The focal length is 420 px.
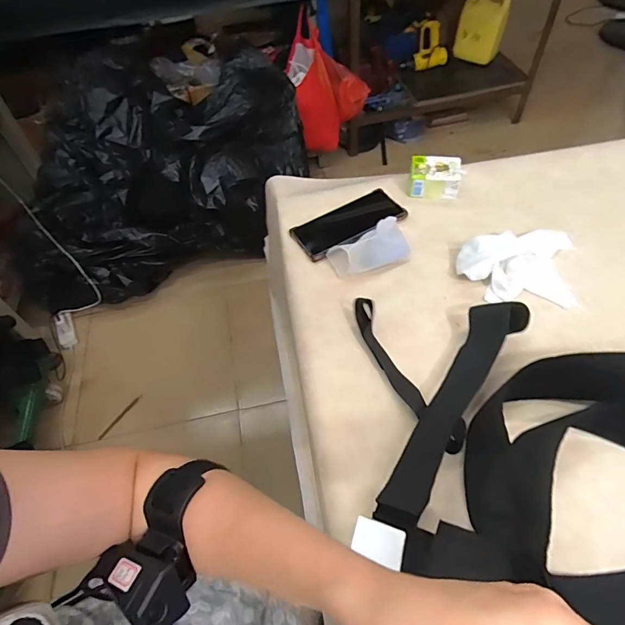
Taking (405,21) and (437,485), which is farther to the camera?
(405,21)

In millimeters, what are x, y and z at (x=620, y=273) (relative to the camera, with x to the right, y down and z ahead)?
(406, -52, 556)

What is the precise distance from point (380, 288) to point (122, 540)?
1.290ft

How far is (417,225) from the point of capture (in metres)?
0.633

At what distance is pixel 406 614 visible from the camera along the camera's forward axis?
0.571 ft

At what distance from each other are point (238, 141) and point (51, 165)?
665 mm

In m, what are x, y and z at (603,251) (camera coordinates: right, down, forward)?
(0.400, -0.084, 0.579)

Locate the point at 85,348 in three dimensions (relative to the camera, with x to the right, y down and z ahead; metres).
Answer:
(-0.773, 0.121, 1.433)

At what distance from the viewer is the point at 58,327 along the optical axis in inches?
55.22

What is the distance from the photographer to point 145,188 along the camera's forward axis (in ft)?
4.597

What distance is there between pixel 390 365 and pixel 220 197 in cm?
107.9

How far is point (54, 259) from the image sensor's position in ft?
4.353

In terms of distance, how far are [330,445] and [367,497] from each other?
68mm

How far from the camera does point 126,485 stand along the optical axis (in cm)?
29.2

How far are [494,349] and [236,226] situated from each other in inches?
49.16

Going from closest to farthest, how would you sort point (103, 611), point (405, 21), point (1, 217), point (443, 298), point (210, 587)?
point (103, 611), point (210, 587), point (443, 298), point (1, 217), point (405, 21)

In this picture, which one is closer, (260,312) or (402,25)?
(260,312)

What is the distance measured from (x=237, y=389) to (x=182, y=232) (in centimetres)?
59.6

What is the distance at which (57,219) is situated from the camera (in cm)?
134.1

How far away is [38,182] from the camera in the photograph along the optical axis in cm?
142.7

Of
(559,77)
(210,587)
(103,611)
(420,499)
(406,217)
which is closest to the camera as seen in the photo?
(420,499)

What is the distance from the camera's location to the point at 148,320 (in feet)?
4.994

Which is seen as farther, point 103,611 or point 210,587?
point 210,587
